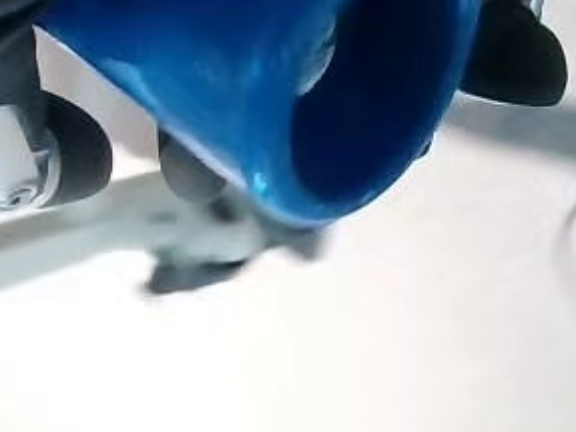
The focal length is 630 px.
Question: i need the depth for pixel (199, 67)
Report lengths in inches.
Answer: 2.9

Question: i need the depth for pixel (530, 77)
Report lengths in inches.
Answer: 4.8

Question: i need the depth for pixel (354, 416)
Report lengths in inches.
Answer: 24.2

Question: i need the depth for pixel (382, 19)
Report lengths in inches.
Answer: 3.4

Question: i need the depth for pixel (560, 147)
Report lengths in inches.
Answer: 17.6

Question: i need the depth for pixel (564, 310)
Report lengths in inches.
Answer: 19.0

